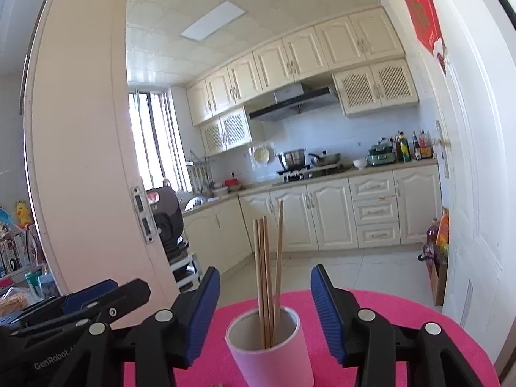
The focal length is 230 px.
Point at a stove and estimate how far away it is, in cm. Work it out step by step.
Location: (309, 172)
Edges: (282, 177), (342, 165)
Apparent span = √((342 - 282)² + (177 - 165)²) = 61 px
Real span ≈ 63.4 cm
Distance = focal length × real span / apparent span = 230 × 63.4 / 61 = 239.0 cm
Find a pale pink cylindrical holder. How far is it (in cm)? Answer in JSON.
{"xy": [279, 379], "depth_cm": 19.1}
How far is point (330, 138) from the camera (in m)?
2.35
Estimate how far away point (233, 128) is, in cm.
265.2
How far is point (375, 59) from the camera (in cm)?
160.9
